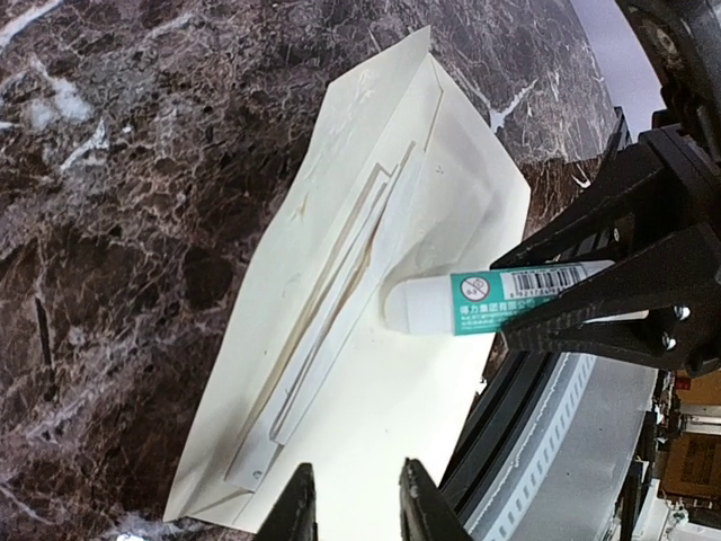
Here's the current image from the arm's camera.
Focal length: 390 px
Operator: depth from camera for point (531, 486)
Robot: Estimated at 224mm.
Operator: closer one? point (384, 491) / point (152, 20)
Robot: Point (152, 20) is in front.
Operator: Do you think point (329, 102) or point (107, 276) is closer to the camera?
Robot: Point (107, 276) is nearer the lens.
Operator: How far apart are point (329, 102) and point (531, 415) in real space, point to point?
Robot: Straight line: 216mm.
